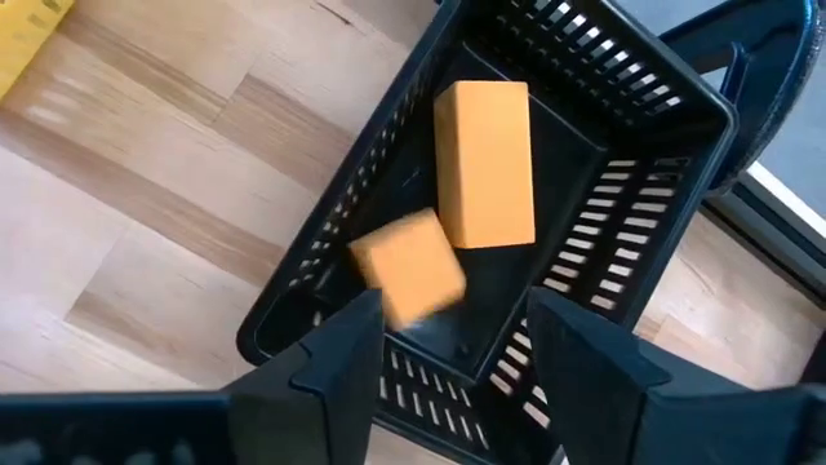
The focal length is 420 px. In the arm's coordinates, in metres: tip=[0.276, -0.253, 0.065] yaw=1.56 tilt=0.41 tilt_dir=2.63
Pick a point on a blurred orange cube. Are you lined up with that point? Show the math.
Blurred orange cube: at (412, 264)
Going straight down, the gripper lands at: (425, 284)
Offset right in the picture ≈ -0.005 m
Offset up in the picture ≈ 0.008 m
Picture right, in the arm's axes = (cos(yaw), sin(yaw)) = (cos(1.56), sin(1.56)) = (0.011, 1.000)
Picture up, in the arm's axes = (-sin(yaw), cos(yaw)) = (-1.000, 0.011)
Move = offset right × picture right + offset up × picture up = -0.005 × (0.011, 1.000) + 0.008 × (-1.000, 0.011) = (-0.008, -0.005) m
New position = tip + move = (0.276, -0.253) + (-0.008, -0.005) = (0.268, -0.258) m
Length of the move = √((-0.008)² + (-0.005)²) = 0.009 m
Lined up (within 0.02 m)? 0.009 < 0.02, so yes
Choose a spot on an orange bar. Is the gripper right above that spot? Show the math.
Orange bar: at (484, 163)
Going straight down, the gripper lands at: (425, 284)
Offset right in the picture ≈ 0.022 m
Offset up in the picture ≈ 0.044 m
Picture right, in the arm's axes = (cos(yaw), sin(yaw)) = (cos(1.56), sin(1.56)) = (0.011, 1.000)
Picture up, in the arm's axes = (-sin(yaw), cos(yaw)) = (-1.000, 0.011)
Move = offset right × picture right + offset up × picture up = 0.022 × (0.011, 1.000) + 0.044 × (-1.000, 0.011) = (-0.044, 0.022) m
New position = tip + move = (0.276, -0.253) + (-0.044, 0.022) = (0.232, -0.231) m
Length of the move = √((-0.044)² + 0.022²) = 0.049 m
Lined up (within 0.02 m)? 0.049 ≥ 0.02, so no
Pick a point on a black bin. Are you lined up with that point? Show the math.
Black bin: at (607, 221)
Going straight down, the gripper lands at: (425, 284)
Offset right in the picture ≈ 0.080 m
Offset up in the picture ≈ 0.024 m
Picture right, in the arm's axes = (cos(yaw), sin(yaw)) = (cos(1.56), sin(1.56)) = (0.011, 1.000)
Picture up, in the arm's axes = (-sin(yaw), cos(yaw)) = (-1.000, 0.011)
Move = offset right × picture right + offset up × picture up = 0.080 × (0.011, 1.000) + 0.024 × (-1.000, 0.011) = (-0.023, 0.080) m
New position = tip + move = (0.276, -0.253) + (-0.023, 0.080) = (0.253, -0.173) m
Length of the move = √((-0.023)² + 0.080²) = 0.083 m
Lined up (within 0.02 m)? 0.083 ≥ 0.02, so no
